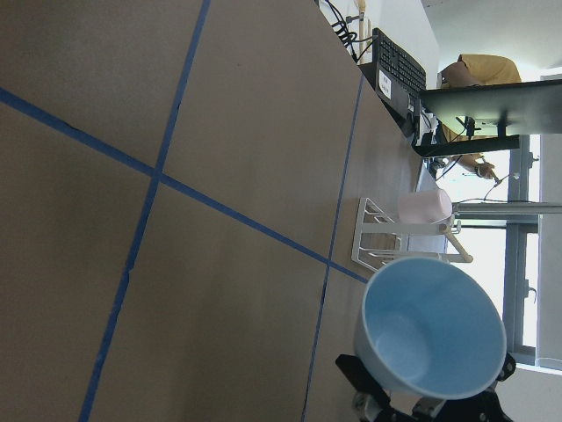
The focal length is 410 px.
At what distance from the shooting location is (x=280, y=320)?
61.6 cm

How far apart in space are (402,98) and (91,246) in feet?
3.267

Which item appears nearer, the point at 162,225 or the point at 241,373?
the point at 162,225

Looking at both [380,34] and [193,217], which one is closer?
[193,217]

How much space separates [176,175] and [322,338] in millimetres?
418

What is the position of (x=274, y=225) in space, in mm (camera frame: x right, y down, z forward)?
(-10, 18, 599)

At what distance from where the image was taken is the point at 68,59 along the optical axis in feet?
1.161

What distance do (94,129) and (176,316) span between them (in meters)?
0.215

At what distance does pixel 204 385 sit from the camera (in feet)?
1.604

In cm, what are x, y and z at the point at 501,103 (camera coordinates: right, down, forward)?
(55.4, -27.7, 102.5)

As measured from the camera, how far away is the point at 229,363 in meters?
0.525

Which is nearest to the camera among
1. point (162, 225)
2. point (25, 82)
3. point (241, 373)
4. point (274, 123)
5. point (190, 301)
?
point (25, 82)

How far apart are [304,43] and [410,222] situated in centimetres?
38.7

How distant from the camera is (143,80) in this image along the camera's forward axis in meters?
0.416

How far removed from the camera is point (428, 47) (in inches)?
61.19

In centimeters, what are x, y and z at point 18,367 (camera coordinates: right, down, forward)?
(-20.9, 12.2, 32.3)

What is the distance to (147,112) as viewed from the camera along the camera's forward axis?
42.0 cm

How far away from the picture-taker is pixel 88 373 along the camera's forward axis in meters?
0.370

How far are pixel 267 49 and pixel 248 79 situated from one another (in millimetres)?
67

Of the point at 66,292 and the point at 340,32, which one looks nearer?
the point at 66,292

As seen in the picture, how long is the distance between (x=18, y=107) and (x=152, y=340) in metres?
0.252

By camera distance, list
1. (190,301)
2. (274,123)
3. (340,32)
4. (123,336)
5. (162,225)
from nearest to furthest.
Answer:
(123,336), (162,225), (190,301), (274,123), (340,32)

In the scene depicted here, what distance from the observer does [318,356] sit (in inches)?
27.81
